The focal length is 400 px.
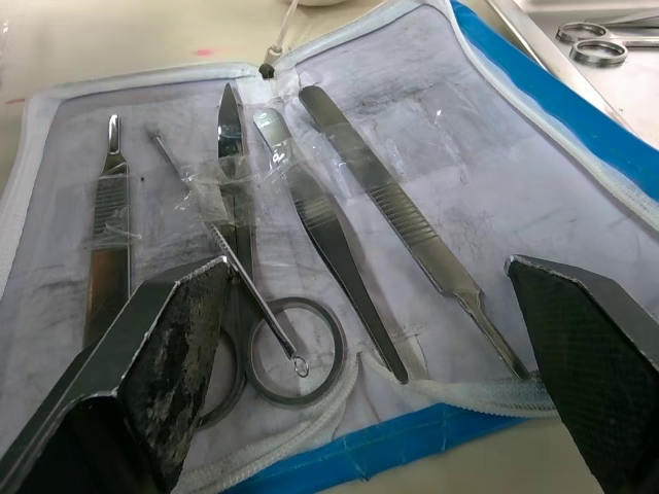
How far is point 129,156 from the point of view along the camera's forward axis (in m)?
0.142

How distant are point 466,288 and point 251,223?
6.3cm

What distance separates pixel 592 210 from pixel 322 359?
8.2cm

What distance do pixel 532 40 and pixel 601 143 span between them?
0.319 ft

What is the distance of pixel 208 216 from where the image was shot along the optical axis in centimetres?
12.3

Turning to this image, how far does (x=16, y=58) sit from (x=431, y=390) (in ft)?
0.824

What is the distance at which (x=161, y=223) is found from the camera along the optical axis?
122 mm

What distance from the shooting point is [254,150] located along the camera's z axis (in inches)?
5.49

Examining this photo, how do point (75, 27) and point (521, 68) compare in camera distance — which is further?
point (75, 27)

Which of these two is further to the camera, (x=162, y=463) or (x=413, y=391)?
(x=413, y=391)

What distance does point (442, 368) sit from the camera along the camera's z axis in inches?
3.68

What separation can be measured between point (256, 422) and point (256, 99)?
4.85 inches

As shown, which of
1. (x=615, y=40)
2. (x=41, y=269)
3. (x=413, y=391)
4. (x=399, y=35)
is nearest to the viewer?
(x=413, y=391)

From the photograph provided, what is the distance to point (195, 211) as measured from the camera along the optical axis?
12.5 centimetres

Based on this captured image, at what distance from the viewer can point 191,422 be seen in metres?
0.076

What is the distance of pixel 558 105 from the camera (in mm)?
134

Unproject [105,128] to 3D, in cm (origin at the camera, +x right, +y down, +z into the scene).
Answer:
(-8.7, -4.4, 15.3)

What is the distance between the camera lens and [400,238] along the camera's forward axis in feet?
0.372

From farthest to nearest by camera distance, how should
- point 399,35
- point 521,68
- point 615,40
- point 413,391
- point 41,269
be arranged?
point 615,40 → point 399,35 → point 521,68 → point 41,269 → point 413,391

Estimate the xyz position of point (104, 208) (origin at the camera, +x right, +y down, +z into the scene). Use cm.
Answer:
(-7.1, -1.1, 12.6)

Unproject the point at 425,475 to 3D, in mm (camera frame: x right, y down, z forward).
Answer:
(19, 47, 81)

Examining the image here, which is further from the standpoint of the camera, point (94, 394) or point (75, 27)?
point (75, 27)

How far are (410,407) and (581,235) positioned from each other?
0.210 feet
